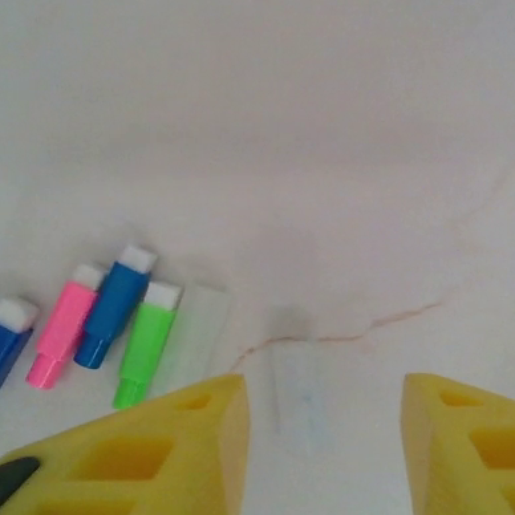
If the image's left-right axis were reversed, which side of the pink cap at pixel (64, 324) would the green cap at pixel (146, 343) be on: right or left?
left
Which sideways error, right or left from the camera's view, does the gripper have when the green cap at pixel (146, 343) is the reference?
right
Would shifting the gripper slightly rightward, as seen by the camera, bring it nearer to the pink cap at pixel (64, 324)?
no
